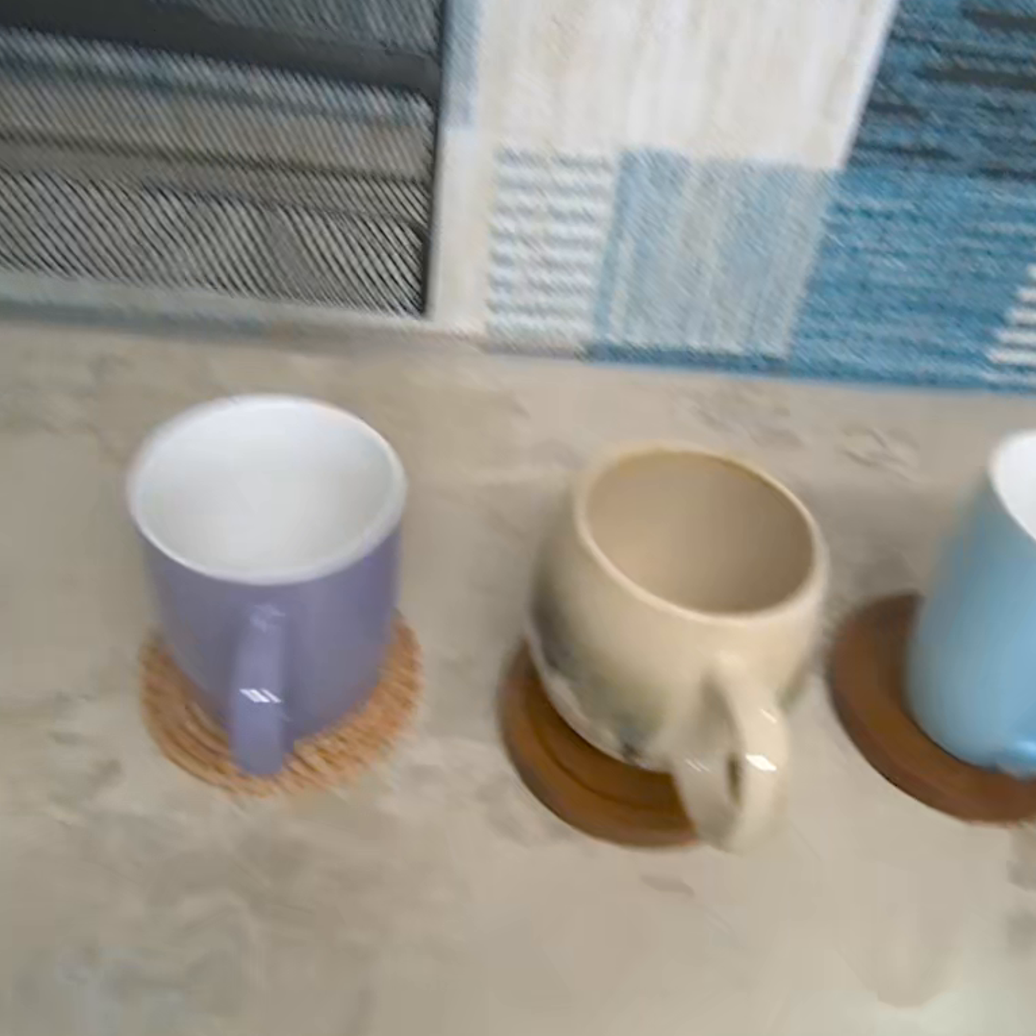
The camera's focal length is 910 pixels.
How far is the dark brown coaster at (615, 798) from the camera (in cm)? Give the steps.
Real size ≈ 8.4 cm
Opposite edges: (498, 692), (666, 846)
Size in pixels = √((666 − 498)² + (846 − 692)²) = 228 px
Distance from the camera = focal length × real size / size in pixels = 910 × 8.4 / 228 = 33.5 cm
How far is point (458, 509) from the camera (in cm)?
44.4
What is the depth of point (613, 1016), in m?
0.29
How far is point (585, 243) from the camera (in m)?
0.54
